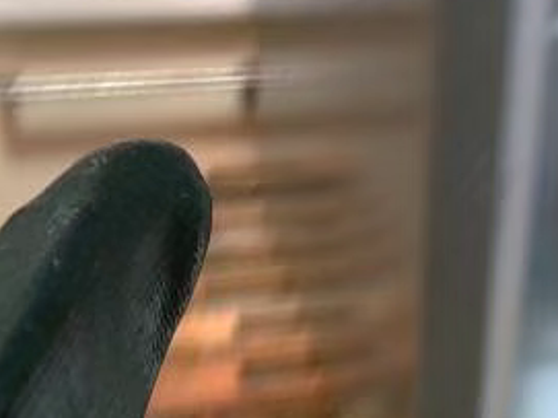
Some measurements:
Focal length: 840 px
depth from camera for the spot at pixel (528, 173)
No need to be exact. It's roughly 25 cm from the lens.
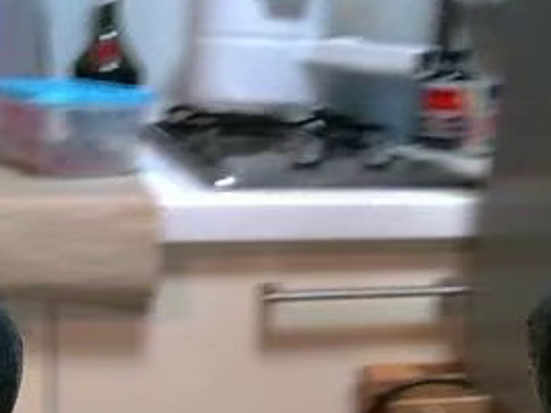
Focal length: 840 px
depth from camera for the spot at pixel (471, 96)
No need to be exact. It's roughly 115 cm from the lens.
